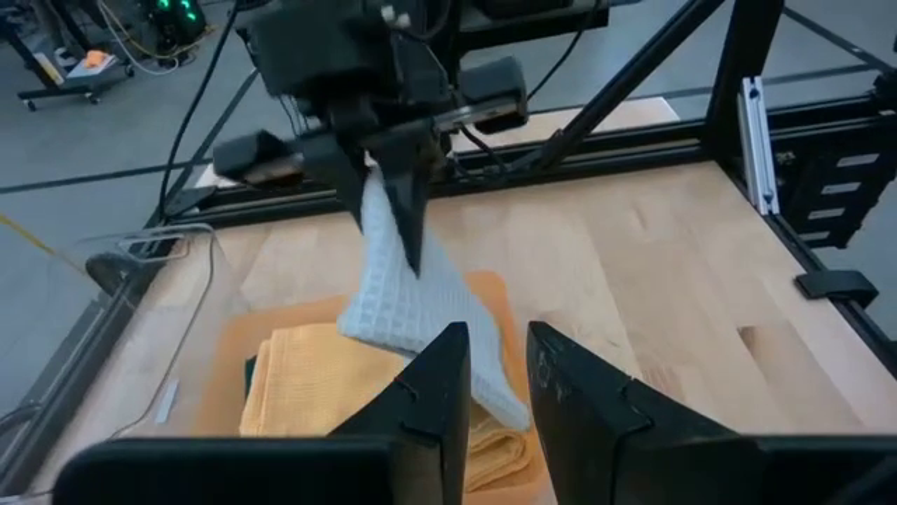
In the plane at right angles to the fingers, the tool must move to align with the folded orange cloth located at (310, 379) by 127 millimeters left and 164 millimeters down.
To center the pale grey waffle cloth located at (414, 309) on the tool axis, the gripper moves 30 millimeters left and 49 millimeters down.
